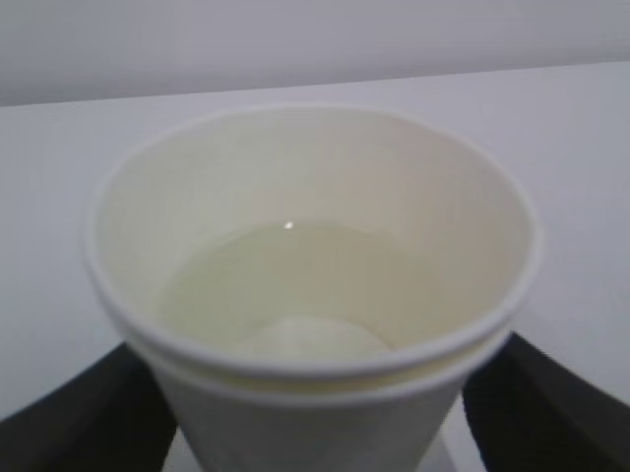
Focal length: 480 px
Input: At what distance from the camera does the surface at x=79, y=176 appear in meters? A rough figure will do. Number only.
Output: 0.25
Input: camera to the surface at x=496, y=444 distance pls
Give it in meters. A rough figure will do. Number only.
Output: 0.09
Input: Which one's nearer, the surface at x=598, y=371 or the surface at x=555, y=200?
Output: surface at x=598, y=371
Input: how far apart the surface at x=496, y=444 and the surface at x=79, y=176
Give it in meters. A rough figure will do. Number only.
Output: 0.23
